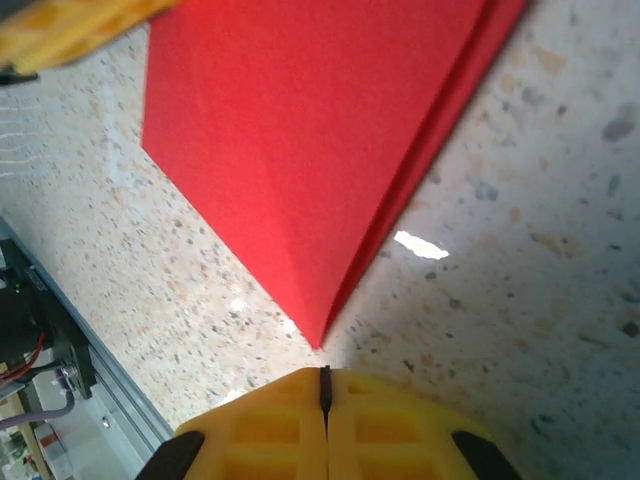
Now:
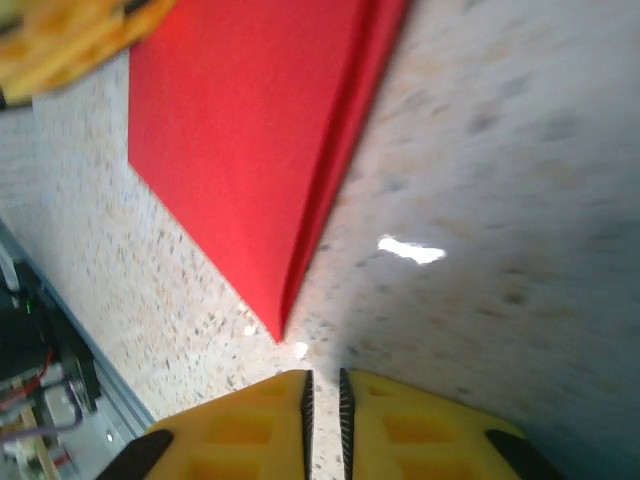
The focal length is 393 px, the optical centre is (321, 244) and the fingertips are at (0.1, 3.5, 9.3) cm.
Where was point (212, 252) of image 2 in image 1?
[240, 250]
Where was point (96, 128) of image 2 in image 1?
[103, 105]
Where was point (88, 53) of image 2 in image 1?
[110, 24]
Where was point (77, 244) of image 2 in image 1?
[74, 226]
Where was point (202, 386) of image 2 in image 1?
[217, 383]
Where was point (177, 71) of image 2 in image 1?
[211, 48]
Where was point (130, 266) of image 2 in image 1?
[138, 255]
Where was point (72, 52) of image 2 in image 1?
[96, 22]
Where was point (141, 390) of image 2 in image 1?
[143, 381]
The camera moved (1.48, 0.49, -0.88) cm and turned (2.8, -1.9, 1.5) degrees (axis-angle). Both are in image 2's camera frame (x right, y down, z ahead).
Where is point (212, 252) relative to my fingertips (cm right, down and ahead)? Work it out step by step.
In image 1: (240, 250)
Lens distortion: small
Corrected for the turn = (240, 250) rotated by (-2.8, 1.9, -1.5) degrees = (254, 271)
Shift in x = 254 − 212 = 42 px
Pixels from centre = 254 − 321 = -67 px
Depth = (focal length × move right − pixels from centre × move ahead) / shift = (393 × 1.48 − (-67) × (-0.88)) / 42 = (581.64 − 58.96) / 42 = 522.68 / 42 = 12.4 cm
Right of the camera = (x − centre x) × depth / focal length = (212 − 321) × 12.4 / 393 = -3.4 cm
Down from the camera = (y − centre y) × depth / focal length = (252 − 244) × 12.4 / 393 = 0.3 cm
Offset = (right, down, depth) − fingertips = (-3.4, 0.3, 12.4) − (0.1, 3.5, 9.3) = (-3.5, -3.2, 3.1) cm
Would the fingertips close on that exact spot? no
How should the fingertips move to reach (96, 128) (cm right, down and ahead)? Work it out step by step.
In image 1: (103, 105)
Lens distortion: small
Corrected for the turn = (103, 105) rotated by (-2.8, 1.9, -1.5) degrees = (120, 134)
Shift in x = 120 − 96 = 24 px
Pixels from centre = 120 − 321 = -201 px
Depth = (focal length × move right − pixels from centre × move ahead) / shift = (393 × 1.48 − (-201) × (-0.88)) / 24 = (581.64 − 176.88) / 24 = 404.76 / 24 = 16.9 cm
Right of the camera = (x − centre x) × depth / focal length = (96 − 321) × 16.9 / 393 = -9.7 cm
Down from the camera = (y − centre y) × depth / focal length = (128 − 244) × 16.9 / 393 = -5.0 cm
Offset = (right, down, depth) − fingertips = (-9.7, -5.0, 16.9) − (0.1, 3.5, 9.3) = (-9.8, -8.5, 7.6) cm
Would the fingertips close on that exact spot? no
